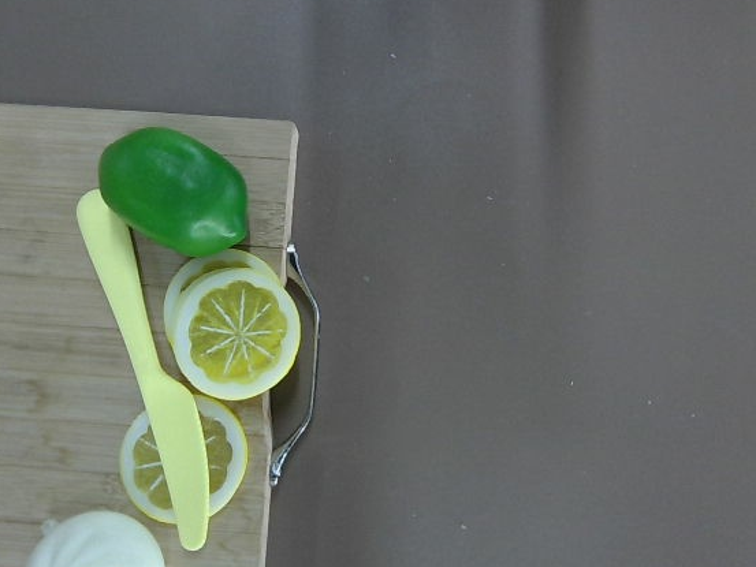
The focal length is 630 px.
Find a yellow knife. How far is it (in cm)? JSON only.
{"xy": [168, 403], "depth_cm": 29.2}
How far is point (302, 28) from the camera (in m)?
0.340
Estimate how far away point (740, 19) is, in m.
0.340
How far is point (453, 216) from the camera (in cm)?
32.7
